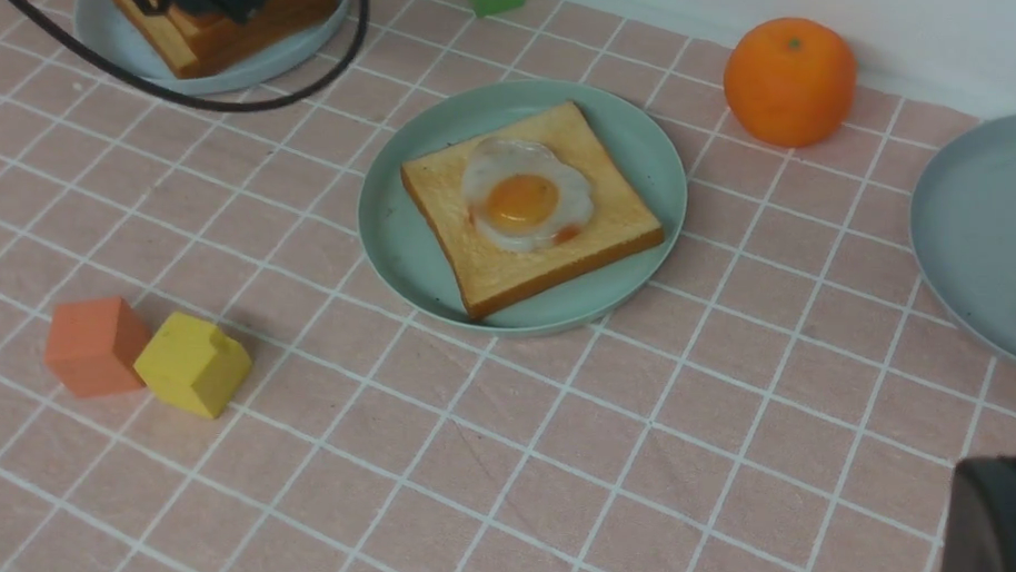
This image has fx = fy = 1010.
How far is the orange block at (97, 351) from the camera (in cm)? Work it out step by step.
Real size ≈ 4.8 cm
Edges: (91, 301), (103, 395)
Size in pixels = √((103 - 91)² + (395 - 301)²) = 95 px
Distance from the camera = focal length · real size / size in pixels = 1010 · 4.8 / 95 = 51.0 cm
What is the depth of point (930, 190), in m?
0.574
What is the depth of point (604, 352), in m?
0.530
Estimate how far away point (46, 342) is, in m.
0.506
